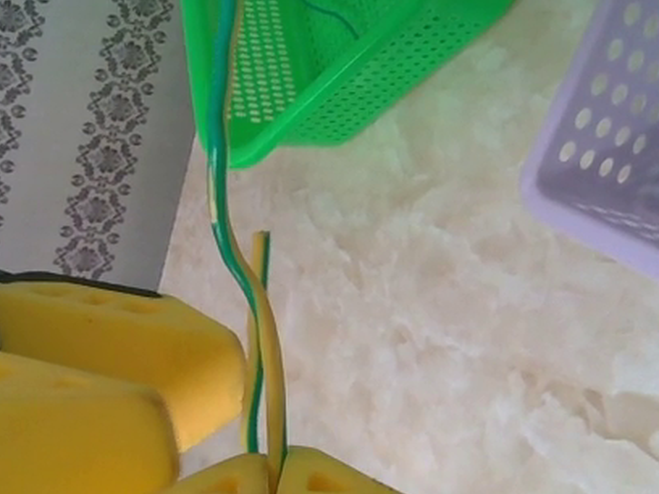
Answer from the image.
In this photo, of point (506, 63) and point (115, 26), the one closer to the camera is point (506, 63).
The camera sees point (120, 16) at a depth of 67.4 cm.
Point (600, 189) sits 29.7 cm from the camera.
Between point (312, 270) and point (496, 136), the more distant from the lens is point (312, 270).
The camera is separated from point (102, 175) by 70.6 cm.
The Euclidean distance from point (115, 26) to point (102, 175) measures 16.4 cm.
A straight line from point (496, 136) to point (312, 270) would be 18.3 cm long.
